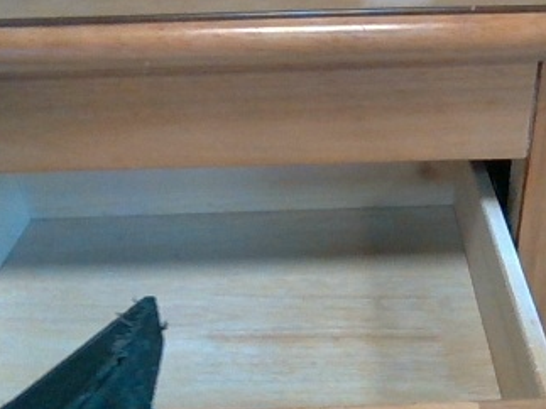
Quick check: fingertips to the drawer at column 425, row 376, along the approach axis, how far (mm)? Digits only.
200
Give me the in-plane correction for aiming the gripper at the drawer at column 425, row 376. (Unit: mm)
right: 28, down: 231
